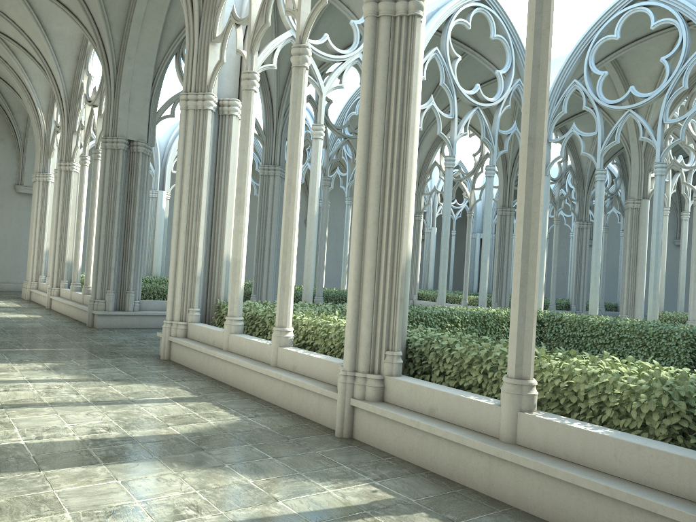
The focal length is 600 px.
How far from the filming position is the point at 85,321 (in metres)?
13.4

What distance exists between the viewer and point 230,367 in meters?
7.47

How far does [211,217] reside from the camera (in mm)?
9400

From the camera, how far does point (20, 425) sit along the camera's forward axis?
16.8ft

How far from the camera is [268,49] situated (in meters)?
9.97

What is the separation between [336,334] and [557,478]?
3.29 m

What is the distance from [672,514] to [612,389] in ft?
3.85

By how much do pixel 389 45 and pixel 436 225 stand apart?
31.4 meters

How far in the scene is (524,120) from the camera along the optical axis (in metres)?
4.30

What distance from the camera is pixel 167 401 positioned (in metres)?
6.37

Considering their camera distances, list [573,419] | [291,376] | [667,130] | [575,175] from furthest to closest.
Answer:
[575,175], [667,130], [291,376], [573,419]

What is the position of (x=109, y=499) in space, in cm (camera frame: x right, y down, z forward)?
(-145, 145, 368)

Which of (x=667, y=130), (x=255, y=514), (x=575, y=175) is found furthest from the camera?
(x=575, y=175)

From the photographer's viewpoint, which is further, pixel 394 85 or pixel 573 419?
pixel 394 85

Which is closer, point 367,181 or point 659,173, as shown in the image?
point 367,181

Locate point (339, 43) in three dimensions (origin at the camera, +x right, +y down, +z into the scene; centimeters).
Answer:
(-21, -541, 1503)

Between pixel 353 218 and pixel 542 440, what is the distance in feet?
8.18

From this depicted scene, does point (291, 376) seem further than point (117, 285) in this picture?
No

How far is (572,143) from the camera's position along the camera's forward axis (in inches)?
903

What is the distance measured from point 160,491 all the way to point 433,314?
760cm

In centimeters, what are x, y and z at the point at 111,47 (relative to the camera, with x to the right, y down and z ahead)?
(-497, -449, 1265)

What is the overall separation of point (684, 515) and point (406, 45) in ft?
13.7

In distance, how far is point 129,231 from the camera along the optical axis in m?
13.1
